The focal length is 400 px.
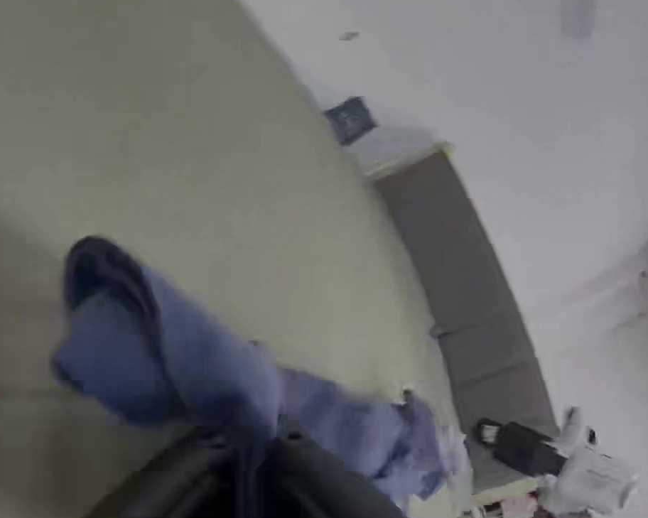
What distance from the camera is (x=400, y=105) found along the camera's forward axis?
1310 millimetres

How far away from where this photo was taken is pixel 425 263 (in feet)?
4.243

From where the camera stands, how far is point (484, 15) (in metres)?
1.040

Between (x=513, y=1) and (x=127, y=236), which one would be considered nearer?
(x=127, y=236)

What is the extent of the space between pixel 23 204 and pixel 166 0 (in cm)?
36.0

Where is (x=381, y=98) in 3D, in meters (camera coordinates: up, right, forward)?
(0.523, 0.203, 1.259)

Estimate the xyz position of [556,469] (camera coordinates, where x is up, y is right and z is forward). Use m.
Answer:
(-0.240, 0.279, 0.385)

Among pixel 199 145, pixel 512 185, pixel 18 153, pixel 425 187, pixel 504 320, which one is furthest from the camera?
pixel 512 185

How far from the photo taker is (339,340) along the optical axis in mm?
449

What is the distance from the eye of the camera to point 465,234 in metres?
1.286

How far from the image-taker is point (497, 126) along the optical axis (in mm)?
1545

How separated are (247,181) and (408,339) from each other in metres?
0.581

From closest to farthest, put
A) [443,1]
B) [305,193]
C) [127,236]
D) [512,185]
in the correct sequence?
[127,236] < [305,193] < [443,1] < [512,185]

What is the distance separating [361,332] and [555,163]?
1.908 m

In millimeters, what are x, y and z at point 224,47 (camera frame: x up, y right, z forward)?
(295, -131, 498)

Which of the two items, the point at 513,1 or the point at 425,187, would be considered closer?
the point at 513,1

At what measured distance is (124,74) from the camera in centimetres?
23.9

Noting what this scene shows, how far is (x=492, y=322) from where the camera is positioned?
3.764 feet

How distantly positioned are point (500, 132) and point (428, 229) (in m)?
0.646

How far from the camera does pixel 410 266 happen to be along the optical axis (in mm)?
1243

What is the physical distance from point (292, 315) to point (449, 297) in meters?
0.966

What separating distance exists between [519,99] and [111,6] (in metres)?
1.570

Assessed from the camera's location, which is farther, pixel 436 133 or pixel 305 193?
pixel 436 133
